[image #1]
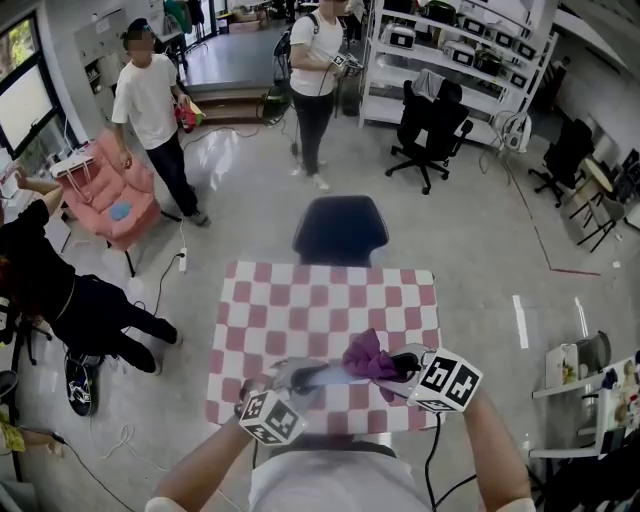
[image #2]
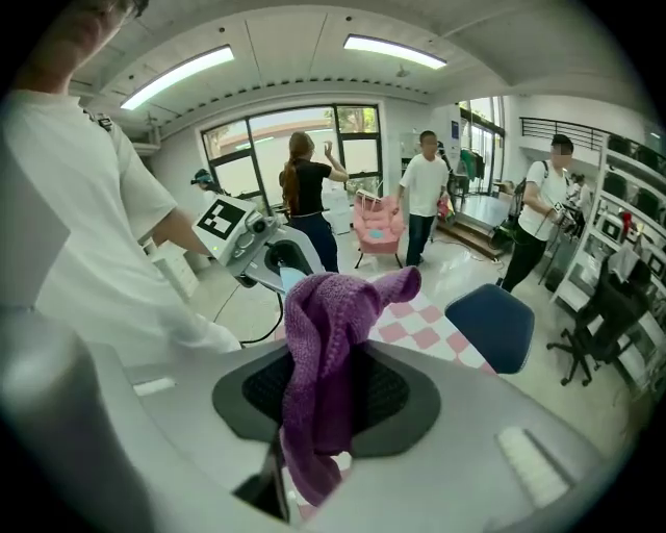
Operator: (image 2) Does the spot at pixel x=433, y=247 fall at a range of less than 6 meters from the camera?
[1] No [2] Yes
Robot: 2
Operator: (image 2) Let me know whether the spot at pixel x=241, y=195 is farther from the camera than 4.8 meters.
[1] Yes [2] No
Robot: 2
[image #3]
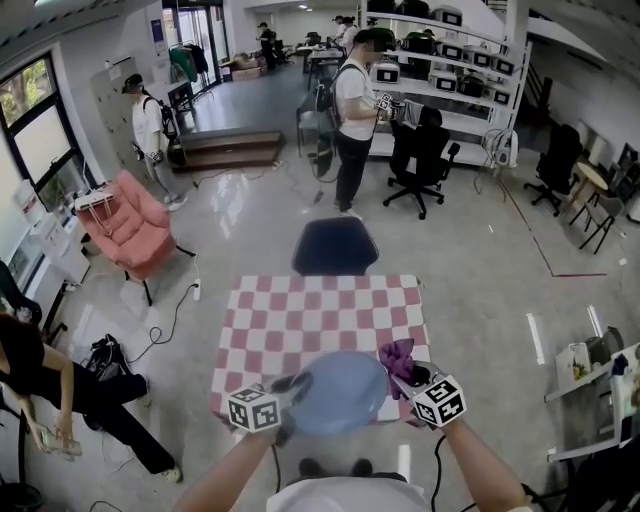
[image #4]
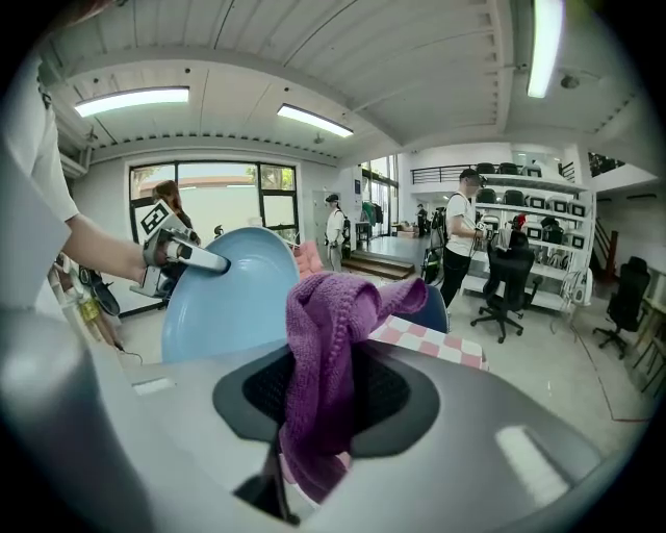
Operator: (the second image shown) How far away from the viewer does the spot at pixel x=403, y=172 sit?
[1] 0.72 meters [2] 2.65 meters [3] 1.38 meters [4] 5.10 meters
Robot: 2
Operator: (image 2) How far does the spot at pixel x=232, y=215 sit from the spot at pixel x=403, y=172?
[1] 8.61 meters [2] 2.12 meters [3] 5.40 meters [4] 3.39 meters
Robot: 4
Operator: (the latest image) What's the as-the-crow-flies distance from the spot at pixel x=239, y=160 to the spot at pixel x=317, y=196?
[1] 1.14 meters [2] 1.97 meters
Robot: 2
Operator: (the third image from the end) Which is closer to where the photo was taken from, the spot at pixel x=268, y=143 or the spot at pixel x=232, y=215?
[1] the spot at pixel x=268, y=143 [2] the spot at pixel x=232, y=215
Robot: 2
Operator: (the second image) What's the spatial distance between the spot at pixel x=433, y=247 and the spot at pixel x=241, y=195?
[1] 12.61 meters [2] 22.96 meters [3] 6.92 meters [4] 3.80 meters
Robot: 4
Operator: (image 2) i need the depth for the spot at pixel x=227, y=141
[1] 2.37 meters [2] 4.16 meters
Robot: 1
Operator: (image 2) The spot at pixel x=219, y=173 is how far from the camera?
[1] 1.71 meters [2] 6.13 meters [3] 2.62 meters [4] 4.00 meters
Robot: 3
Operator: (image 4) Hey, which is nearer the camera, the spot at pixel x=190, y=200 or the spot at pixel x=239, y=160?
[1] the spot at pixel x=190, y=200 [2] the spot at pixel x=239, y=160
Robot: 1
